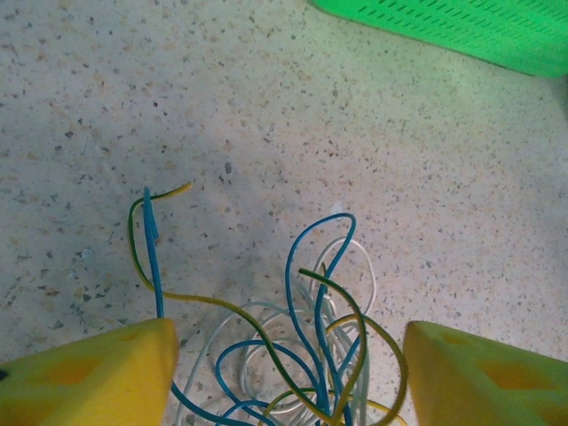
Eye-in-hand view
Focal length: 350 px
the spot at pixel [499, 114] depth (from camera) (inches) = 11.3
depth to the spot at pixel [189, 353] (inches) = 5.4
the spot at pixel [343, 145] → the spot at pixel [445, 171] length (inches) = 3.5
range to the spot at pixel [157, 96] (inches) = 6.0
the spot at pixel [445, 171] distance from lens (inches) = 9.3
measured depth of the spot at pixel [175, 271] (inches) = 5.5
